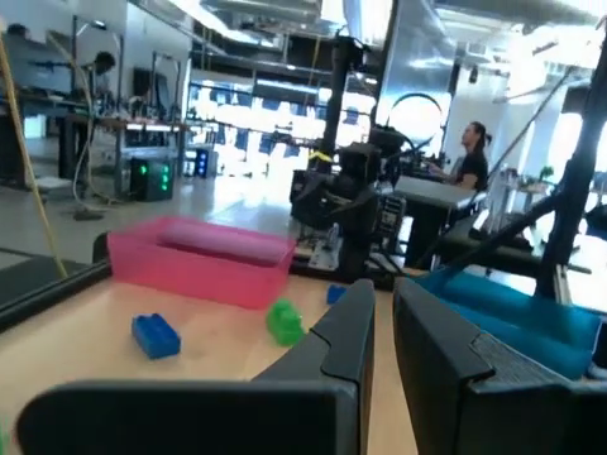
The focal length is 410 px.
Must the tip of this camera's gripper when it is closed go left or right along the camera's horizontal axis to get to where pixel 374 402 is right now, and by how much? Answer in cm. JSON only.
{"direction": "right", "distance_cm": 5.4}

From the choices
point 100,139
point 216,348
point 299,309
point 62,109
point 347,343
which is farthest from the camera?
point 100,139

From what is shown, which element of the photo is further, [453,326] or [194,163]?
[194,163]

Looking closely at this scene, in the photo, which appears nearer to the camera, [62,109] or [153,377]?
[153,377]

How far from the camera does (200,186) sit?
533.6 centimetres

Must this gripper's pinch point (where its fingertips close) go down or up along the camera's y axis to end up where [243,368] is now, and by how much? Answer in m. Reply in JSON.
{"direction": "down", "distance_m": 0.134}

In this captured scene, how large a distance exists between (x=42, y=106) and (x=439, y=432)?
189.48 inches

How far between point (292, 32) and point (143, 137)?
213.8 centimetres

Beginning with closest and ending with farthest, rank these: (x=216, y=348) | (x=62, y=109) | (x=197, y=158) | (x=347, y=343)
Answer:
1. (x=347, y=343)
2. (x=216, y=348)
3. (x=62, y=109)
4. (x=197, y=158)

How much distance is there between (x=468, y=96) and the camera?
4.377m

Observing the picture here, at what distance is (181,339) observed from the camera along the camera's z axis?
1.626 ft

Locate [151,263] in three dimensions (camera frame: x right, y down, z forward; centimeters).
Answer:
(-21.6, 5.2, 60.7)

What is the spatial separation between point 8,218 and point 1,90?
1.455 metres

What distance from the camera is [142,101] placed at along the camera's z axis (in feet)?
15.991

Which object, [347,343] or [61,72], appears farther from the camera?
[61,72]

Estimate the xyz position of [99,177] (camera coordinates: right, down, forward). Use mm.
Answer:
(-2289, -562, 4841)

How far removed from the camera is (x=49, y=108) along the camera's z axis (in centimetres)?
408.8

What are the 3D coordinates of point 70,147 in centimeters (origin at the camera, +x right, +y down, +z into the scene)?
(-240.9, -83.3, 448.0)

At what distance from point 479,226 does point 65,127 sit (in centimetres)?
458.7

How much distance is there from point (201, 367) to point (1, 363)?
0.591 ft

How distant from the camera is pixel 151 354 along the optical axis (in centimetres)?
44.6

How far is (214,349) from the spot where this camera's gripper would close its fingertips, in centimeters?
41.2

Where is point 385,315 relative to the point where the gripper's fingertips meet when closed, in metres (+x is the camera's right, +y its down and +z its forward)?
(0.111, 0.120, 0.536)

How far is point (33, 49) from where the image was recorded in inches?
156.73

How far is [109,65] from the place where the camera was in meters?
4.528

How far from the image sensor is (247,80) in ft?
16.499

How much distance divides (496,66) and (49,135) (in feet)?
16.335
